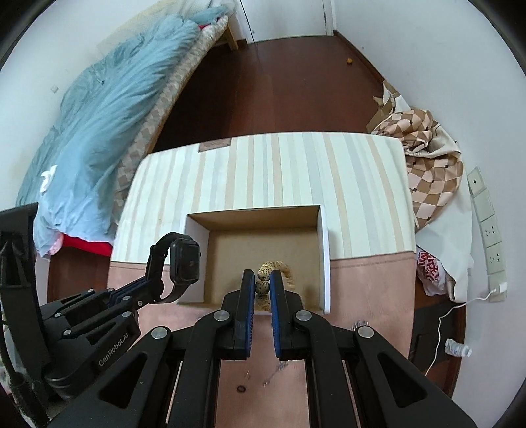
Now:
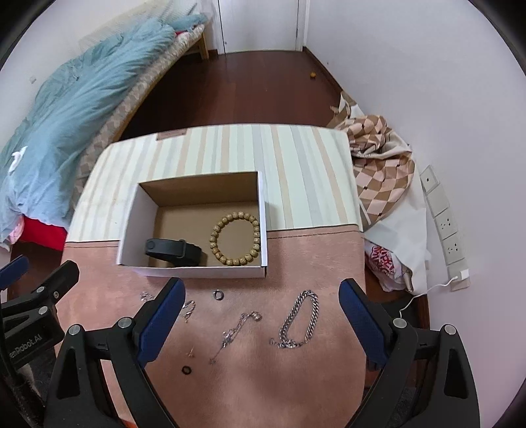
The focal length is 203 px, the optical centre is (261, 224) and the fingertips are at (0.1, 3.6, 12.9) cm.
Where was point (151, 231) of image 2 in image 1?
[204, 260]
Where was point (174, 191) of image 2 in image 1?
[227, 220]
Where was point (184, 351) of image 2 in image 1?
[241, 372]
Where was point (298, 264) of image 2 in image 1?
[355, 295]
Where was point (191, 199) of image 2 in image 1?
[246, 226]
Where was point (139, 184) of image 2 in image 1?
[189, 215]
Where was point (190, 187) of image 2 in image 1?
[246, 217]
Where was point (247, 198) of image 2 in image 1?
[306, 224]
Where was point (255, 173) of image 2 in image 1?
[317, 207]
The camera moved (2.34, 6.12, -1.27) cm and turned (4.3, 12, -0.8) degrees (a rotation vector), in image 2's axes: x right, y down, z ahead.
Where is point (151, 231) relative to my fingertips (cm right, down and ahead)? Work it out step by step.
Same point in image 1: (204, 260)
Lens distortion: significant, but it mostly cancels in the depth
Without the rotation = (204, 260) rotated by (-4.3, -12, 0.8) degrees = (152, 279)
Shift in y = 279 − 231 = 48 px
Pixels from centre = 279 − 224 = 55 px
Depth = (focal length × move down − pixels from centre × move ahead) ÷ shift = (203 × 6.12 − 55 × (-1.27)) ÷ 48 = (1242.36 − (-69.85)) ÷ 48 = 1312.21 ÷ 48 = 27.3 cm
Right of the camera ≈ -16.5 cm
Down from the camera ≈ 1.2 cm
From the fingertips = (right, down, depth) − fingertips = (-16.5, 1.2, 27.3) − (0.1, 3.6, 12.9) = (-16.6, -2.4, 14.4) cm
If I closed now, would that point be between the fingertips? no
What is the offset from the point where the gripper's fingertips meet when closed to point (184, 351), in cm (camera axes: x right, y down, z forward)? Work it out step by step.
Same point in image 1: (241, 372)
Lens distortion: too large to triangulate
Depth by eye ≈ 22.0 cm
Right of the camera ≈ -10.3 cm
Down from the camera ≈ 17.1 cm
From the fingertips = (right, down, depth) − fingertips = (-10.3, 17.1, 22.0) − (0.1, 3.6, 12.9) = (-10.4, 13.5, 9.1) cm
If I closed now, would that point be between the fingertips? no
